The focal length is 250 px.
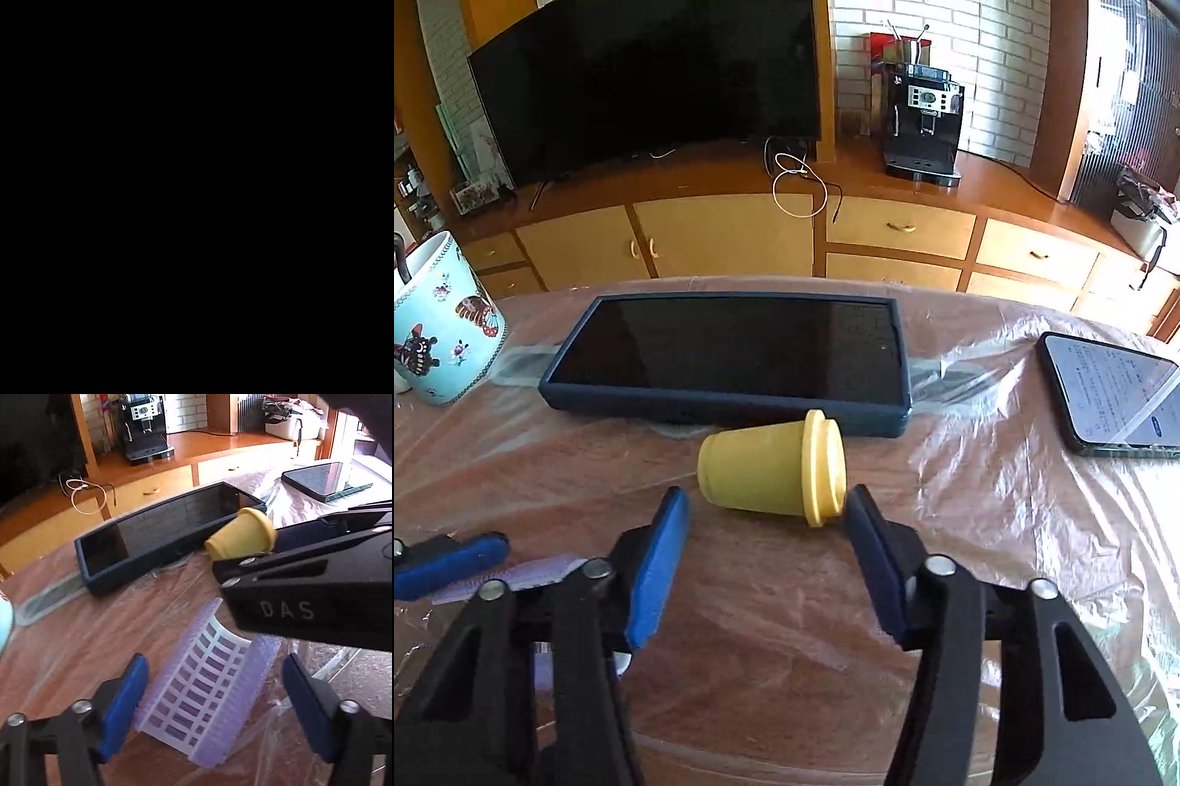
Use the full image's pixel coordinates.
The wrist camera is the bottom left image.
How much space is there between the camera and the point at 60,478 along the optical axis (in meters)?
0.89

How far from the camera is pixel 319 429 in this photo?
1166mm

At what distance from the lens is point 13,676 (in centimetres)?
12.7

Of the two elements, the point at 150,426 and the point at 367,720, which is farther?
the point at 150,426

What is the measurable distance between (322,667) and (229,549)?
92mm

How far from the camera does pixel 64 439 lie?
835 mm

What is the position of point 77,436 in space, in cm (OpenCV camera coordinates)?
(-54.9, -69.5, 85.8)

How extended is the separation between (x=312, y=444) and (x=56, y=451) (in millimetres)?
1452

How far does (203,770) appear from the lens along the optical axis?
9.2 cm

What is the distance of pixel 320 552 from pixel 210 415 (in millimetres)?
1706

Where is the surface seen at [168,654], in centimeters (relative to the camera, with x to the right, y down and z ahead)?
(-1.6, 3.5, 13.3)

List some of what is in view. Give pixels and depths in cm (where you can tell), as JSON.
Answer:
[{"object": "lilac hair roller", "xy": [207, 690]}, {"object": "bench", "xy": [65, 658], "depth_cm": 13.5}]

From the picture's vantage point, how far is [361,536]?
68 mm

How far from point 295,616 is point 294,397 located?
1868mm

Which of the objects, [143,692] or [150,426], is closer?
[143,692]

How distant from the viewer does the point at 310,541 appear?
0.489ft

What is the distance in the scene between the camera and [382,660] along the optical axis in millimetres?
113

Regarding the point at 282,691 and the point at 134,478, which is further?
the point at 134,478
